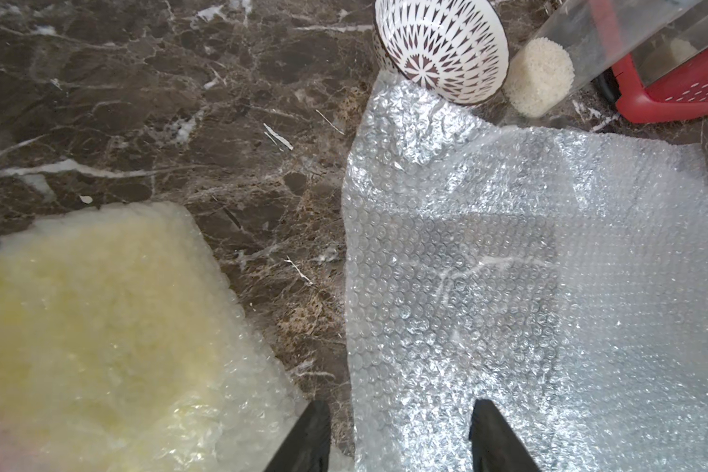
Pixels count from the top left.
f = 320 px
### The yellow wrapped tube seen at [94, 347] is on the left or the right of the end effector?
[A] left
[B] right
A

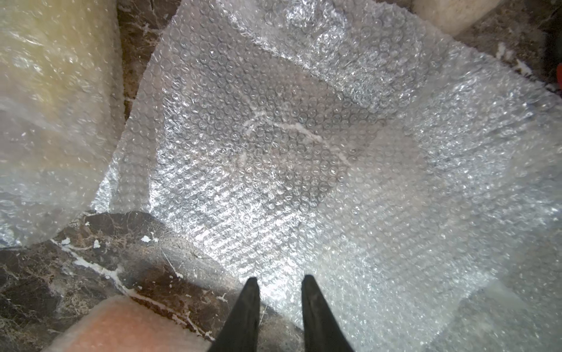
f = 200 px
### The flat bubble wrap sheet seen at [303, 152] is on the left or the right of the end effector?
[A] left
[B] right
B

